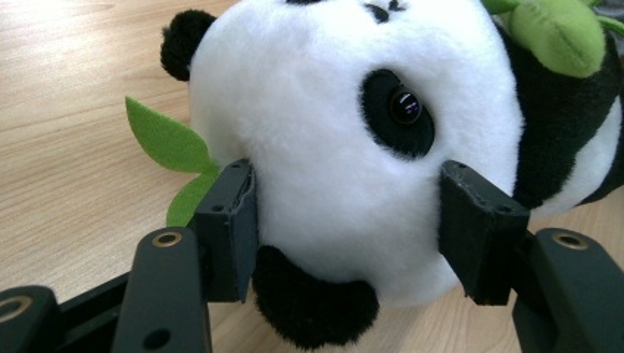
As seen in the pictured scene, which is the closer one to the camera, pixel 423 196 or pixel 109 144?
pixel 423 196

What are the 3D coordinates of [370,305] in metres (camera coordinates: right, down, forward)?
(0.020, 0.044, 0.107)

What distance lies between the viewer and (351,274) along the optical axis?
0.111m

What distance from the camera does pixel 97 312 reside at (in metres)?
0.064

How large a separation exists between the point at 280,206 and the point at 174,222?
0.161ft

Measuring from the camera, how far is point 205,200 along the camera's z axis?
75mm

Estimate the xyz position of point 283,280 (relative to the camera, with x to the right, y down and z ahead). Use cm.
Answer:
(-0.9, 3.4, 10.5)

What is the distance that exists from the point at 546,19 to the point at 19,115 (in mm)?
212

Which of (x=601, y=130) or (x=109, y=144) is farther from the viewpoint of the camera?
(x=109, y=144)

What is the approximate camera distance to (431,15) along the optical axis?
0.338 feet

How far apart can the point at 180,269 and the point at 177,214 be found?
0.071m

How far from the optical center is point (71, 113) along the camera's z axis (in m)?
0.151

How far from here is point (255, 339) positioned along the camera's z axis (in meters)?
0.127

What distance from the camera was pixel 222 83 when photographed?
0.114 meters

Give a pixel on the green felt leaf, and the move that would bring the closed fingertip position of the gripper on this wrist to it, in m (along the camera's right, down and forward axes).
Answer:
(168, 138), offset (-0.067, -0.021, 0.013)

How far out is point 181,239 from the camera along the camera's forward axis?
68 mm

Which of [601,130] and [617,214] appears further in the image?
[617,214]

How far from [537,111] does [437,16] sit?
0.160 ft
